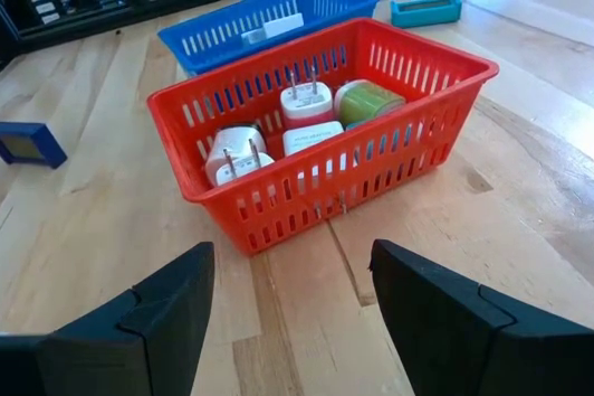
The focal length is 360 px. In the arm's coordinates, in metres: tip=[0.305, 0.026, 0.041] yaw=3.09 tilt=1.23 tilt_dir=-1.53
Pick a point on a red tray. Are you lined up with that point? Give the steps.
Red tray: at (245, 213)
Going straight down, the gripper lands at: (328, 351)
Gap right in the image ≈ -0.025 m
Gap up in the image ≈ 0.047 m
Image right, in the arm's axes = (cos(yaw), sin(yaw)) = (cos(3.09), sin(3.09)) = (-0.999, 0.052)
Image up, in the arm's axes = (-sin(yaw), cos(yaw)) = (-0.052, -0.999)
Move = gap right × image right + gap up × image up = -0.025 × (-0.999, 0.052) + 0.047 × (-0.052, -0.999) = (0.023, -0.048) m
Goal = tip + move = (0.305, 0.026) + (0.023, -0.048) = (0.328, -0.022) m
Distance to move = √(0.023² + (-0.048)²) = 0.053 m
Lined up (within 0.02 m)? 0.053 ≥ 0.02, so no
